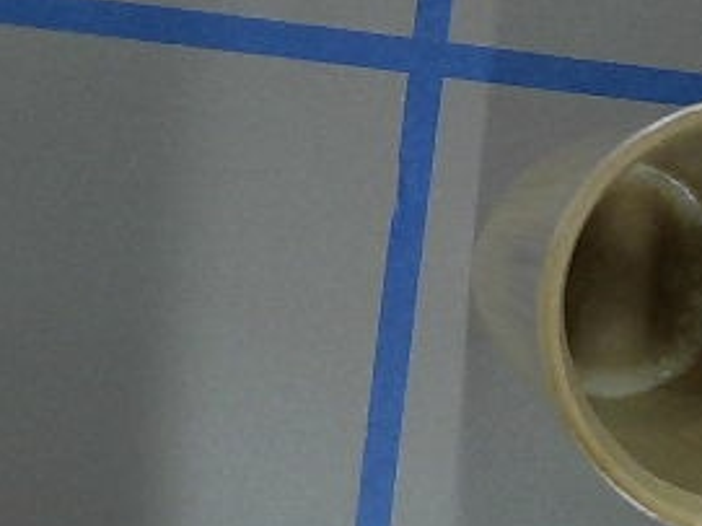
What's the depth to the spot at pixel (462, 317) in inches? 13.5
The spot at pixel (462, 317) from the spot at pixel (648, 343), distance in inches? 2.1
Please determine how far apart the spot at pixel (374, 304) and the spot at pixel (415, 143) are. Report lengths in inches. 1.9
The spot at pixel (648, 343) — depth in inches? 13.2
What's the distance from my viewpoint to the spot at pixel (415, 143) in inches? 13.3
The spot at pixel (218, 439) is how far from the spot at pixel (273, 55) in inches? 4.3
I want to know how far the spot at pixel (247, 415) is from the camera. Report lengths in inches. 13.5
